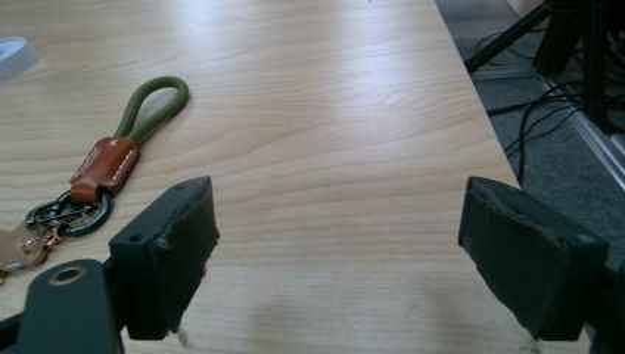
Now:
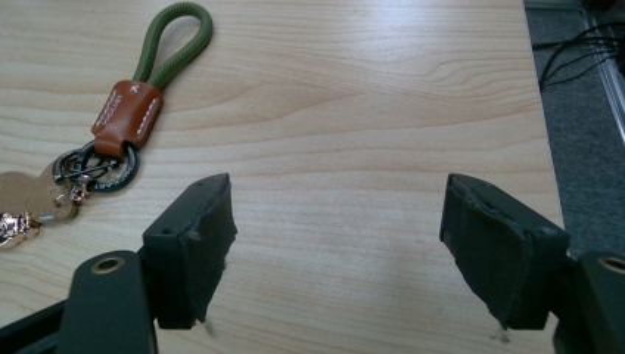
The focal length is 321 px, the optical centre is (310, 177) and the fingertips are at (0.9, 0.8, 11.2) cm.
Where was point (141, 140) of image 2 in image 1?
[116, 185]
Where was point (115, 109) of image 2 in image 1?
[94, 161]
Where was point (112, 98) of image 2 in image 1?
[93, 153]
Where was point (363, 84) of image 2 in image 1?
[322, 118]
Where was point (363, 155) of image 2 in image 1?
[326, 174]
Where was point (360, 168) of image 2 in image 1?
[324, 185]
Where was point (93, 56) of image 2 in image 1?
[82, 128]
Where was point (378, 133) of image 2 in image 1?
[339, 154]
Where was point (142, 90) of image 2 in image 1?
[120, 144]
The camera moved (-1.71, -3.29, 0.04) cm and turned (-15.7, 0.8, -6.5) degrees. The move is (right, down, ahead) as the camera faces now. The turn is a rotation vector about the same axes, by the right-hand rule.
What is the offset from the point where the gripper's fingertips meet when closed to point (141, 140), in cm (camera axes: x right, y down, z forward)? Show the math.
Match in image 1: (116, 185)
Lens distortion: small
Without the rotation = (116, 185) rotated by (15.7, -0.8, 6.5) degrees = (107, 71)
Parallax in y = 71 - 140 = -69 px
Pixels from centre = 71 - 177 = -106 px
Depth = (focal length · move down - pixels from centre · move ahead) / parallax = (321 · (-3.29) - (-106) · 0.04) / (-69) = (-1056.09 - (-4.24)) / (-69) = -1051.85 / (-69) = 15.2 cm
Right of the camera = (x - centre x) · depth / focal length = (141 - 310) · 15.2 / 321 = -8.0 cm
Down from the camera = (y - centre y) · depth / focal length = (140 - 177) · 15.2 / 321 = -1.8 cm
From the fingertips = (right, down, depth) - fingertips = (-8.0, -1.8, 15.2) - (0.9, 0.8, 11.2) = (-8.9, -2.6, 4.0) cm
Between the fingers? no
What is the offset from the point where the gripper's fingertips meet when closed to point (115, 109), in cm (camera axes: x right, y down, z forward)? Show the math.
Match in image 1: (94, 161)
Lens distortion: small
Without the rotation = (94, 161) rotated by (15.7, -0.8, 6.5) degrees = (82, 41)
Parallax in y = 41 - 109 = -68 px
Pixels from centre = 41 - 177 = -136 px
Depth = (focal length · move down - pixels from centre · move ahead) / parallax = (321 · (-3.29) - (-136) · 0.04) / (-68) = (-1056.09 - (-5.44)) / (-68) = -1050.65 / (-68) = 15.5 cm
Right of the camera ≈ -9.6 cm
Down from the camera ≈ -3.3 cm
From the fingertips = (right, down, depth) - fingertips = (-9.6, -3.3, 15.5) - (0.9, 0.8, 11.2) = (-10.5, -4.1, 4.3) cm
Between the fingers? no
